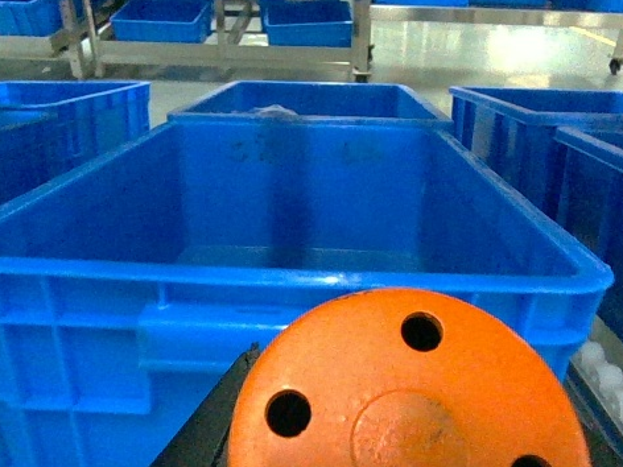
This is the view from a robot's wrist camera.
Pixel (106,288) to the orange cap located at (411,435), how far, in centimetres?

approximately 20 cm

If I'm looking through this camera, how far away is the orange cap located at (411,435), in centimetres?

approximately 6 cm

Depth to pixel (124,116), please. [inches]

approximately 37 in

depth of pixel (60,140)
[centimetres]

approximately 69 cm

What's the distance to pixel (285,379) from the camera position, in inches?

approximately 3 in

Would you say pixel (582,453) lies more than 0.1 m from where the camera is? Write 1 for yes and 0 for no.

0

